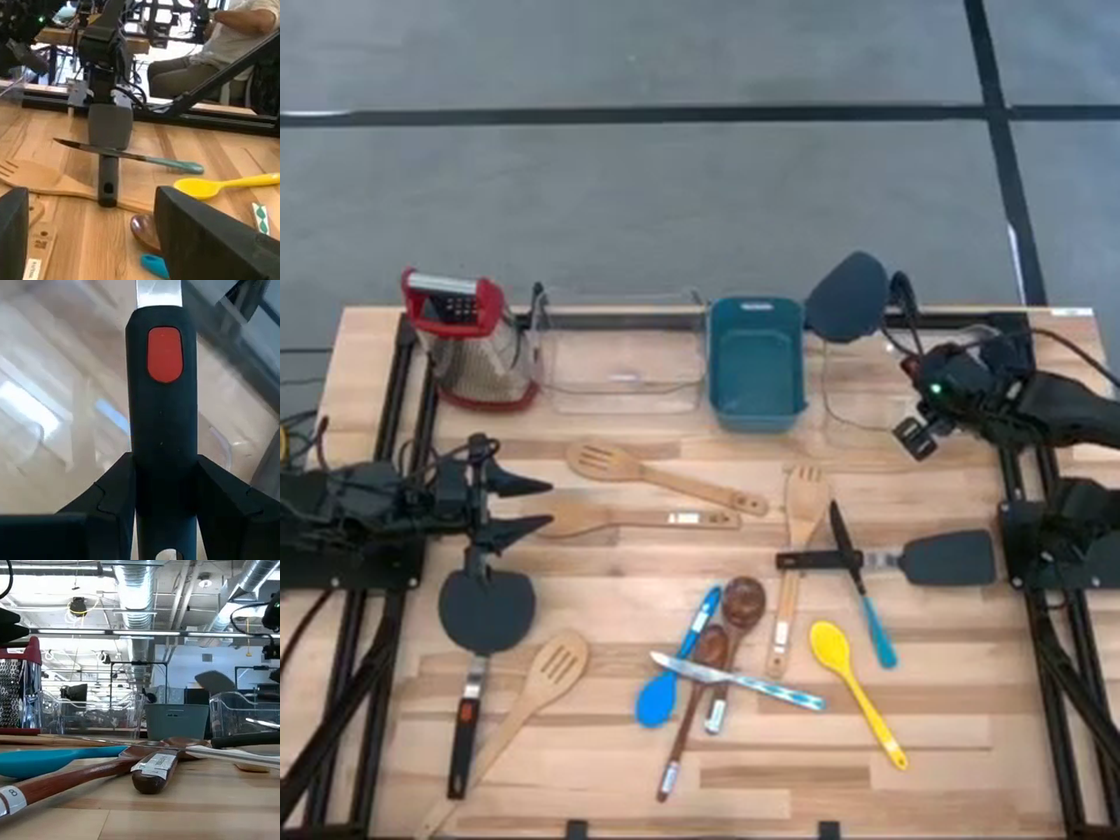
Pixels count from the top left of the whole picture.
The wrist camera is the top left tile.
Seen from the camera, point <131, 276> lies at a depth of 34.7 cm.
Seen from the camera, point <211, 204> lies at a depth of 49.6 cm.
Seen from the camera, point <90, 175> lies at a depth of 51.4 cm.
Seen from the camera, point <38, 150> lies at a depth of 56.2 cm.
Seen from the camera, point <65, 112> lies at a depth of 74.6 cm.
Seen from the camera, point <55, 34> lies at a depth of 188.2 cm.
